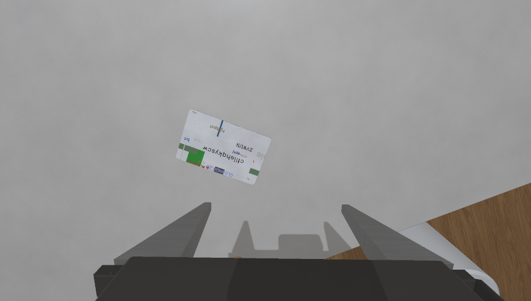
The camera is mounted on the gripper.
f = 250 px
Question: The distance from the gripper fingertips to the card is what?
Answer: 0.122 m

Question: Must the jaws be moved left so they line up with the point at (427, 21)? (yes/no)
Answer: No

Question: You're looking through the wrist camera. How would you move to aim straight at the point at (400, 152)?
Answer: 0.132 m right, 0.007 m up

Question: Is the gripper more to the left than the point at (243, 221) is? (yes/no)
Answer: No

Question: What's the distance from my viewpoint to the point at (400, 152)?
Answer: 0.255 m

